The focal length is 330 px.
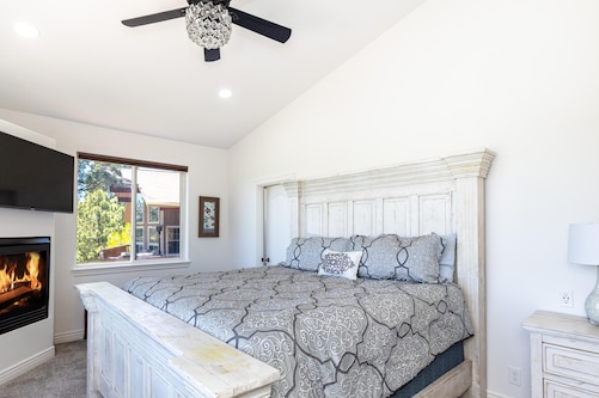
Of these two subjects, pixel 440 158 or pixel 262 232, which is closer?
pixel 440 158

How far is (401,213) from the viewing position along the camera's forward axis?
3.07 m

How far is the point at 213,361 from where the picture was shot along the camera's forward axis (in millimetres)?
1050

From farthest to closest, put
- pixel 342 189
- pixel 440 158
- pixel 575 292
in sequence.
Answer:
pixel 342 189, pixel 440 158, pixel 575 292

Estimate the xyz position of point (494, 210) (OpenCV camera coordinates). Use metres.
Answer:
(1.46, 0.10, 2.58)

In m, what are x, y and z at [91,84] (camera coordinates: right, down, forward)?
(-2.04, -1.11, 3.16)

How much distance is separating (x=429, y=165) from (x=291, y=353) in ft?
7.02

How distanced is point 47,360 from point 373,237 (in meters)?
3.40

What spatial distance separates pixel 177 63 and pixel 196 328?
2630mm

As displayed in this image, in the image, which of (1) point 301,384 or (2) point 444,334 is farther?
(2) point 444,334

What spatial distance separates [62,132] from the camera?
3606 mm

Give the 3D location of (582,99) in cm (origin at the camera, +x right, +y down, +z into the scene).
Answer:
(181, -63, 228)

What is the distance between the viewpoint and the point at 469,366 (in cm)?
242

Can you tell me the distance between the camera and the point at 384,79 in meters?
3.35

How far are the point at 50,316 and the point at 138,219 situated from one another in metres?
1.48

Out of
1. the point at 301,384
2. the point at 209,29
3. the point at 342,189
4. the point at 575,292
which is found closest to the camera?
the point at 301,384

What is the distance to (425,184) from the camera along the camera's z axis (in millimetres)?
2936

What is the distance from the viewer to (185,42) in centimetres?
293

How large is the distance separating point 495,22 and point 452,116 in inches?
28.1

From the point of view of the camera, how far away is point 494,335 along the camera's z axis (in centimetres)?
250

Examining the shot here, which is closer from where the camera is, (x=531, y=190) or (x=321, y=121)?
(x=531, y=190)

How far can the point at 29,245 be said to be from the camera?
9.64ft

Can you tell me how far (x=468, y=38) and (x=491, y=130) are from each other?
0.79 m
